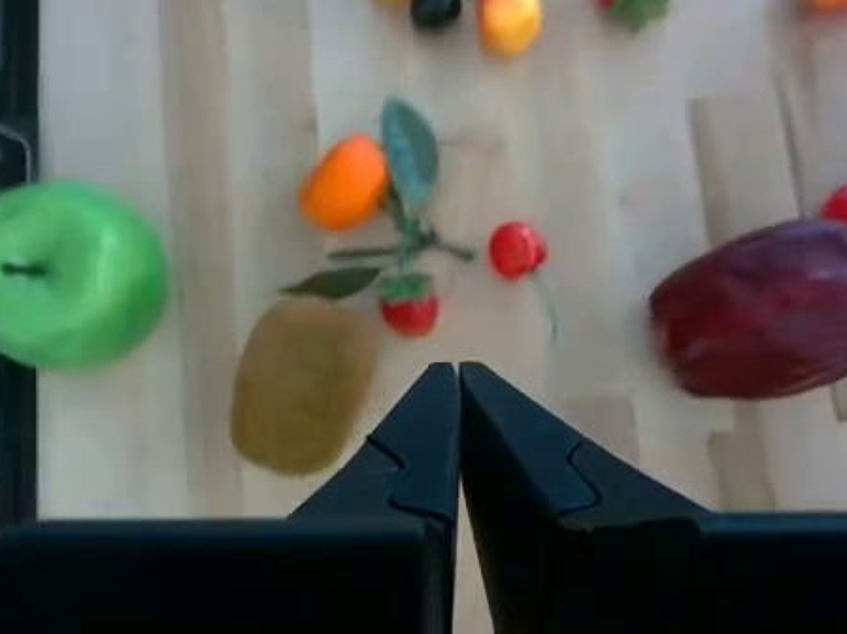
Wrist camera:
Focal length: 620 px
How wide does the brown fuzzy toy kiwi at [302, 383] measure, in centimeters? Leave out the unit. 5.1
